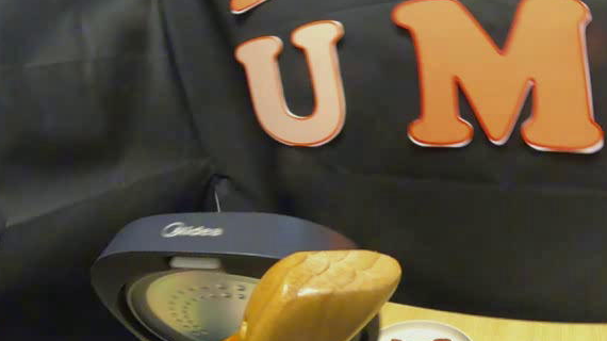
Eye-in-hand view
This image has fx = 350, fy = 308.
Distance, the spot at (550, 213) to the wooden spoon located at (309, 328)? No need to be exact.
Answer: around 26in
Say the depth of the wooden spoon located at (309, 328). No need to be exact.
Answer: around 3in
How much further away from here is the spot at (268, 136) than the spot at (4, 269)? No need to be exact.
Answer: around 17in
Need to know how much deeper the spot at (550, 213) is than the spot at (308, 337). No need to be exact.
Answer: around 18in
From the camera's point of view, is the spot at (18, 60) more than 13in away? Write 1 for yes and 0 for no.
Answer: 1
